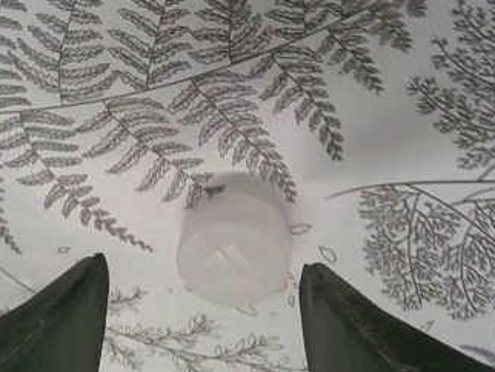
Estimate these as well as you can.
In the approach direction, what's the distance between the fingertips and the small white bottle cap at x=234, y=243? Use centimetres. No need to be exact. 2 cm
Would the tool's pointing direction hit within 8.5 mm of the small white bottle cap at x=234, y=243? Nope
